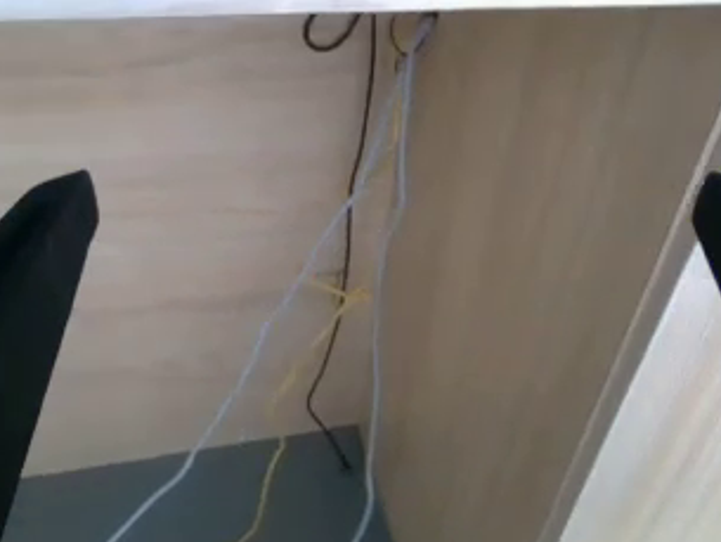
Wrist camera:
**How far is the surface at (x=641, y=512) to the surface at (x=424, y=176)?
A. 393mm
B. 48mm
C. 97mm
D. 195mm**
A. 393mm

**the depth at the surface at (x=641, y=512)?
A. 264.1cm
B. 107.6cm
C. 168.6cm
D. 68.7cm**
D. 68.7cm

